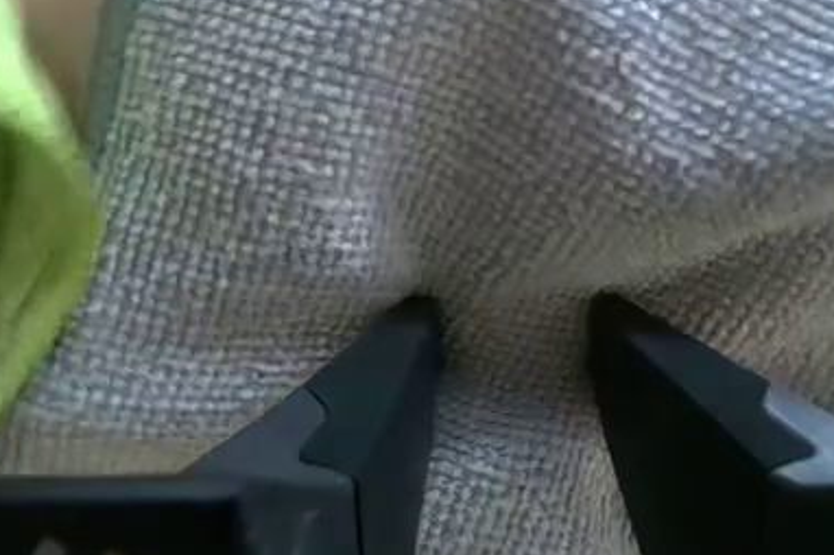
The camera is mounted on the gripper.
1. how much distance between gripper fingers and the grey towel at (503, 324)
About 6 mm
